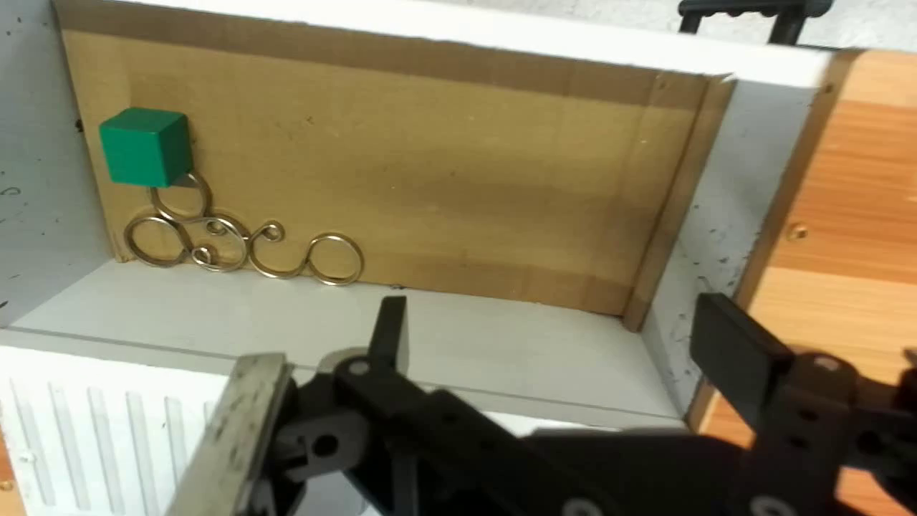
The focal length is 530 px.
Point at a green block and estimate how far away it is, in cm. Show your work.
Location: (145, 133)
Edge pixels: (141, 108), (150, 186)
Span in the image = √((150 - 141)² + (186 - 108)²) = 79 px
Real span ≈ 4.1 cm
Depth = focal length × real span / span in the image = 530 × 4.1 / 79 = 27.5 cm
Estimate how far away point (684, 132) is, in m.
0.26
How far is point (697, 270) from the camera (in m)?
0.25
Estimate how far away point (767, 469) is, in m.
0.08
